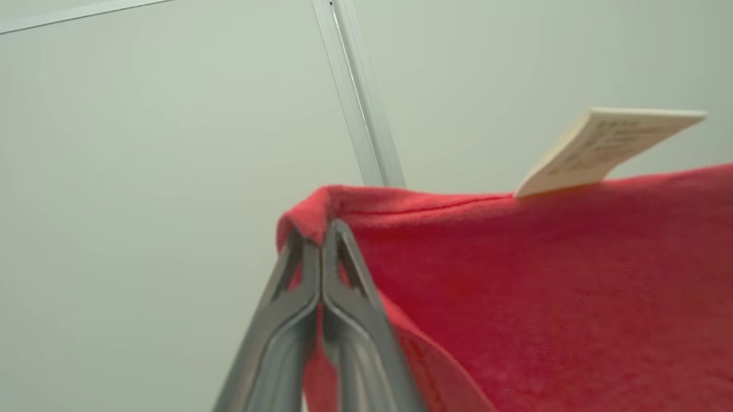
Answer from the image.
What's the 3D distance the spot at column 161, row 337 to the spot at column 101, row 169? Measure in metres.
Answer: 0.283 metres
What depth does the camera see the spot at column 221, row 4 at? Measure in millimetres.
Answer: 721 millimetres
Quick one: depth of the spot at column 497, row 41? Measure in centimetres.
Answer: 86.8 centimetres
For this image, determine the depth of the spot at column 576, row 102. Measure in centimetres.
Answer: 89.6 centimetres
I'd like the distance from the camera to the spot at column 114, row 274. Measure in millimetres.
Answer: 637 millimetres
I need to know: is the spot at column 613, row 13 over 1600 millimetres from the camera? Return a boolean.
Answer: False
